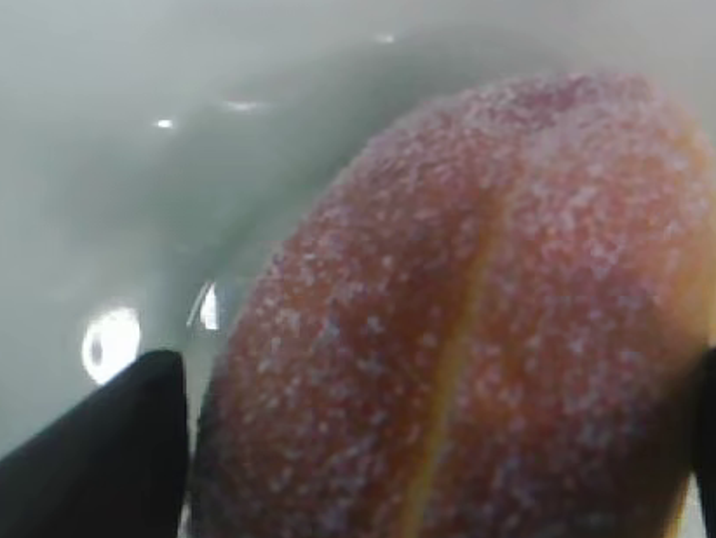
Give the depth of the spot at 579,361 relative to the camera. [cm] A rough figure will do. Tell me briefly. Depth: 9 centimeters.
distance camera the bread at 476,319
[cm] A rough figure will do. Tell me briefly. 9 centimeters, roughly.
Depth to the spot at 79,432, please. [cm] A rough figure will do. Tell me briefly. 10 centimeters.
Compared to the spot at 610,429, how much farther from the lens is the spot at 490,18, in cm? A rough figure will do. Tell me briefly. Approximately 5 centimeters.
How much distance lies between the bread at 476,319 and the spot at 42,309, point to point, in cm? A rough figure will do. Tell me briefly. Somewhere around 8 centimeters.
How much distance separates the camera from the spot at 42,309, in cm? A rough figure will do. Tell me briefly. About 15 centimeters.
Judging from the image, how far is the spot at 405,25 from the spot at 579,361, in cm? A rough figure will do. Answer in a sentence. My estimate is 7 centimeters.
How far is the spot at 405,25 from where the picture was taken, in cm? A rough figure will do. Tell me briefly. Roughly 14 centimeters.
